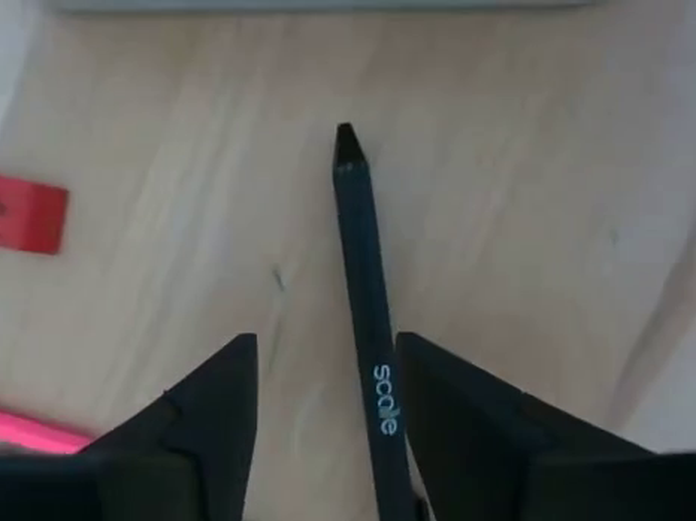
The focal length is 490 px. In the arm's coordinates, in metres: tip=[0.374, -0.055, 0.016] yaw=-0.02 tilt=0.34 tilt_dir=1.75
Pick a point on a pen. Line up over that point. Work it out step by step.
Pen: at (369, 320)
Going straight down, the gripper lands at: (327, 339)
Gap right in the image: about 0.011 m
Gap up in the image: about 0.006 m
Image right, in the arm's axes = (cos(yaw), sin(yaw)) = (cos(-0.02), sin(-0.02)) = (1.000, -0.020)
Image up, in the arm's axes = (-sin(yaw), cos(yaw)) = (0.020, 1.000)
Move = gap right * image right + gap up * image up = 0.011 * (1.000, -0.020) + 0.006 * (0.020, 1.000) = (0.011, 0.006) m
Target = tip + move = (0.374, -0.055) + (0.011, 0.006) = (0.385, -0.049) m
Length of the move = sqrt(0.011^2 + 0.006^2) = 0.013 m
Lined up already (within 0.02 m)? 0.013 < 0.02, so yes
